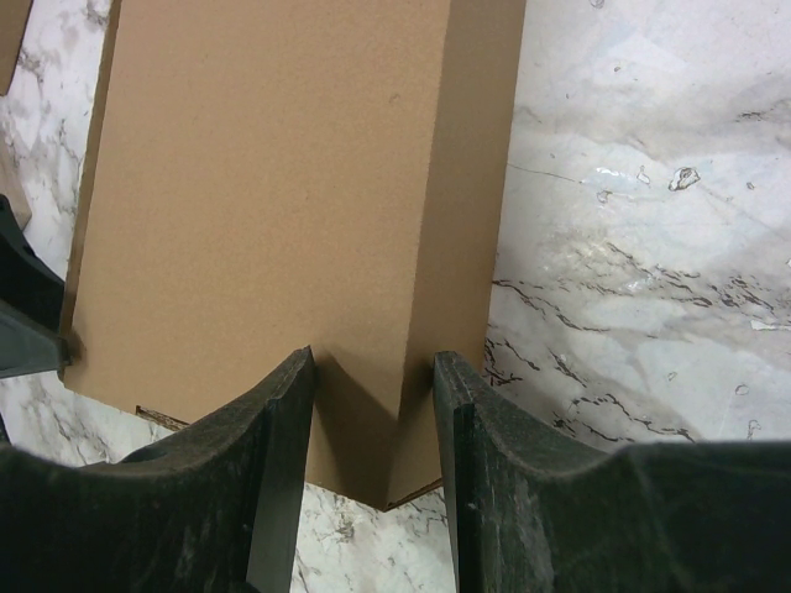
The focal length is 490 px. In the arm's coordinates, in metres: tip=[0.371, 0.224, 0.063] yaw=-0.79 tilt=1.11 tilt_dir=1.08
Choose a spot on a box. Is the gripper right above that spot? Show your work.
Box: pixel (272, 185)
Going straight down, the gripper lands at: (375, 358)
Error right in the picture ≈ -0.036 m
Error up in the picture ≈ 0.059 m
Picture right, in the arm's axes = (cos(yaw), sin(yaw)) = (cos(-0.79), sin(-0.79)) = (0.704, -0.710)
Picture up, in the arm's axes = (-sin(yaw), cos(yaw)) = (0.710, 0.704)
Move = error right × picture right + error up × picture up = -0.036 × (0.704, -0.710) + 0.059 × (0.710, 0.704) = (0.017, 0.067) m
New position = tip + move = (0.371, 0.224) + (0.017, 0.067) = (0.388, 0.291) m
Distance to move = √(0.017² + 0.067²) = 0.069 m
Lined up (within 0.02 m)? 0.069 ≥ 0.02, so no
